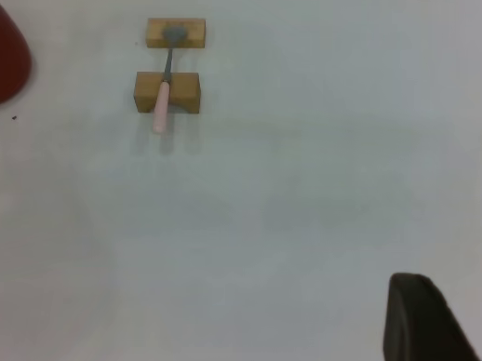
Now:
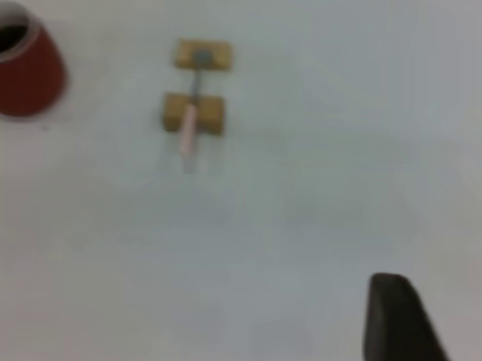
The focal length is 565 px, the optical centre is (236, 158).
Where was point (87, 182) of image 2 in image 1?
[60, 171]
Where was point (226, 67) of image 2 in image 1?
[200, 44]
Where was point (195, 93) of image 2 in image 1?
[169, 72]
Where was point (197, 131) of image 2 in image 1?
[173, 110]
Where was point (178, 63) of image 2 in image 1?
[149, 43]
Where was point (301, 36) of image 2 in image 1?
[276, 8]
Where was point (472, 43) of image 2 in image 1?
[450, 6]
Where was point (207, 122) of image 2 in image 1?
[182, 100]
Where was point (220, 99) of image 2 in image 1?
[196, 75]
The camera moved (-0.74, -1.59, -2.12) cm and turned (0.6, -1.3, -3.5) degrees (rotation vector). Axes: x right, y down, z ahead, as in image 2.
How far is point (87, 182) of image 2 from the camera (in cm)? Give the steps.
Same point in image 1: (60, 171)
Lens distortion: small
With the camera's turn undone = (60, 171) rotated by (-0.6, 1.3, 3.5) degrees = (73, 166)
Shift in y = 166 − 182 = -16 px
Pixels from centre = 166 − 158 = 8 px
Depth = (focal length × move down − pixels from centre × move ahead) ÷ shift = (565 × (-1.59) − 8 × (-2.12)) ÷ (-16) = (-898.35 − (-16.96)) ÷ (-16) = -881.39 ÷ (-16) = 55.1 cm
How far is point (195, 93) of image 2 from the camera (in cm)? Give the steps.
Same point in image 1: (169, 72)
Lens distortion: small
With the camera's turn undone = (169, 72) rotated by (-0.6, 1.3, 3.5) degrees = (187, 75)
Shift in y = 75 − 93 = -18 px
Pixels from centre = 75 − 158 = -83 px
Depth = (focal length × move down − pixels from centre × move ahead) ÷ shift = (565 × (-1.59) − (-83) × (-2.12)) ÷ (-18) = (-898.35 − 175.96) ÷ (-18) = -1074.31 ÷ (-18) = 59.7 cm
